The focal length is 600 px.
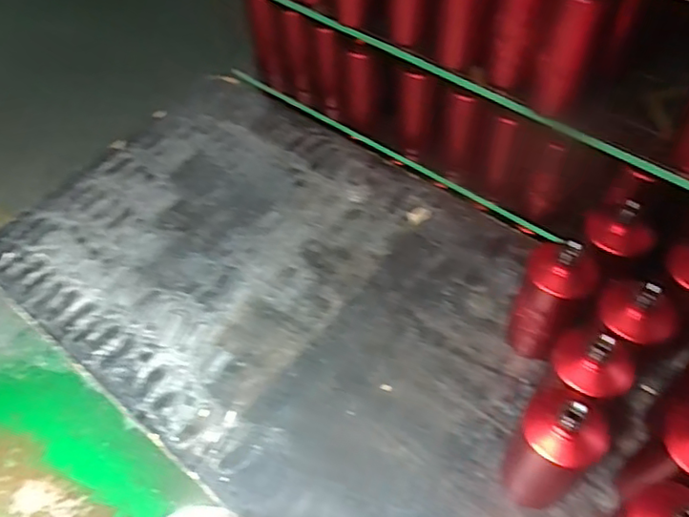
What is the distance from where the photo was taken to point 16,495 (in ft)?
4.311

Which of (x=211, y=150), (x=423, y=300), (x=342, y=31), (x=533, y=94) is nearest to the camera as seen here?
(x=533, y=94)

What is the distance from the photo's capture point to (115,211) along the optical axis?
1.057m

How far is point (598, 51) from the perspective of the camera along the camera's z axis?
0.755 metres

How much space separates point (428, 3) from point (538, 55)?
18.7 cm

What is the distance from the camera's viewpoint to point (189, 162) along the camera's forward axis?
1.116 m

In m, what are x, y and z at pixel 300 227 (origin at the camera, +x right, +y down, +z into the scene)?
(-0.075, -0.052, 1.000)

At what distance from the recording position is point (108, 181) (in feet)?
3.606

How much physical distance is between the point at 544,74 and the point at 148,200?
27.31 inches

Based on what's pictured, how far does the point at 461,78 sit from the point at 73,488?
1.178 meters

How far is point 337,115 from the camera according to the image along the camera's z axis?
120.1 centimetres

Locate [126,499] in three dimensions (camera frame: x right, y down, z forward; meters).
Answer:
(-0.476, 0.526, 1.298)

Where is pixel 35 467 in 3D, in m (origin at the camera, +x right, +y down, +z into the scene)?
(-0.703, 0.477, 1.356)

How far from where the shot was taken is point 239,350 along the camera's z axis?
0.880 m

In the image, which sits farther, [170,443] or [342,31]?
[342,31]

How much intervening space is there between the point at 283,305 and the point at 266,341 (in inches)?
2.57

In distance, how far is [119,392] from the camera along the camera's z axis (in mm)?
853

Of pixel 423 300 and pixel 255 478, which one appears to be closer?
pixel 255 478

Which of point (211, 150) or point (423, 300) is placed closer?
point (423, 300)

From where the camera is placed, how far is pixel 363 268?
95.0 cm

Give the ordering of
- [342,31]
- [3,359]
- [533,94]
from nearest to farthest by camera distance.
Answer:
[533,94] < [342,31] < [3,359]

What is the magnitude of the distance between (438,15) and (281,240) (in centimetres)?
42.2

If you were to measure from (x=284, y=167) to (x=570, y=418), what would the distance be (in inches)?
26.81
